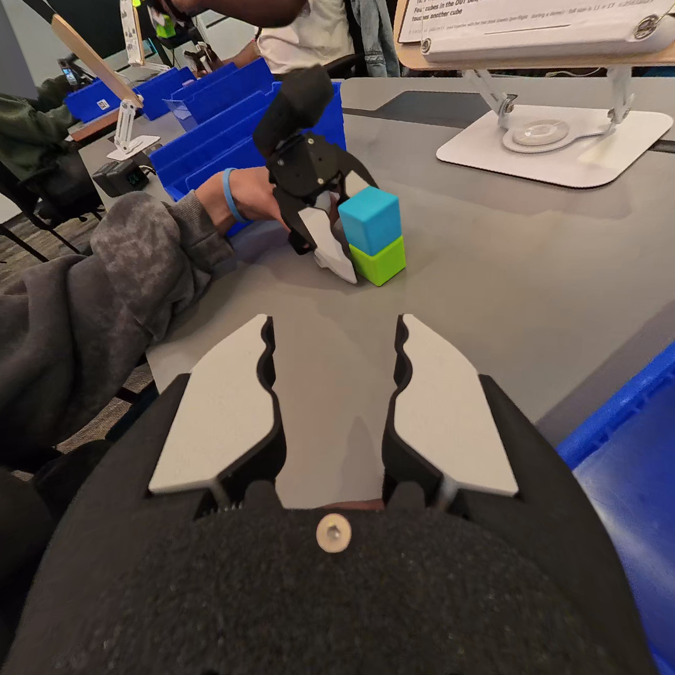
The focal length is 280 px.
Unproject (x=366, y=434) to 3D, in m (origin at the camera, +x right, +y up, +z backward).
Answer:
(0.023, -0.076, -0.222)

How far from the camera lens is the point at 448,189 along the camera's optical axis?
0.374 metres

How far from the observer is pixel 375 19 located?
1.035 m

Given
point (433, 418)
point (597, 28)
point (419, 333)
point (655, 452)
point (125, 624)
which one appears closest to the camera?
point (125, 624)

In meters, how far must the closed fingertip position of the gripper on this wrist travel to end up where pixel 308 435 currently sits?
0.131

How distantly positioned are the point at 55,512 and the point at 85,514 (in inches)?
17.67

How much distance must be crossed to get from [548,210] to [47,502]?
686 mm

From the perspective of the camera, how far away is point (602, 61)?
23.0cm

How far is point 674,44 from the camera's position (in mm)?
202

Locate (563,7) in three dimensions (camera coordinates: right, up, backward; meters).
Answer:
(0.186, 0.271, -0.233)

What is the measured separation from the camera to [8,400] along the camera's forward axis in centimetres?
29.3

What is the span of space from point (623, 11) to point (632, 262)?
0.609 feet

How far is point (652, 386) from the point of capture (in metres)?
0.106

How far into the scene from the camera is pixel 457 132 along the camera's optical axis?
45.5 cm

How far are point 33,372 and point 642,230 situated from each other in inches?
24.37

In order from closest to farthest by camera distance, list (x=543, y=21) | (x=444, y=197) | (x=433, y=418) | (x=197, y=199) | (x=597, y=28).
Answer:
(x=433, y=418) < (x=597, y=28) < (x=543, y=21) < (x=197, y=199) < (x=444, y=197)

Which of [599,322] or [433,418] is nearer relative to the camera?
[433,418]

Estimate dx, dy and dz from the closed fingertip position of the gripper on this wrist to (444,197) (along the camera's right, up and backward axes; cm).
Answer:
(13.9, 17.2, -22.4)

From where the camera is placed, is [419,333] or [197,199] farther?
[197,199]

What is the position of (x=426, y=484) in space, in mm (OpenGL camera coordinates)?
(21, -35, -67)

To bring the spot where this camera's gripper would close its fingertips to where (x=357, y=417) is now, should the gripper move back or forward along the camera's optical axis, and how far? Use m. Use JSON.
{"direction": "forward", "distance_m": 0.089}

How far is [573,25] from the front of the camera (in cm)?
22.3

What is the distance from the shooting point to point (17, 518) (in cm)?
26.9

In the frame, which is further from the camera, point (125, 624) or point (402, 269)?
point (402, 269)

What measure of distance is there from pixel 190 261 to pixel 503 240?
359 mm

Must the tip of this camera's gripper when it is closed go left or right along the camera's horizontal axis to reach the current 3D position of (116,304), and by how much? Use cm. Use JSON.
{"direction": "left", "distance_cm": 25.8}

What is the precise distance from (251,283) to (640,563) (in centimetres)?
40.2
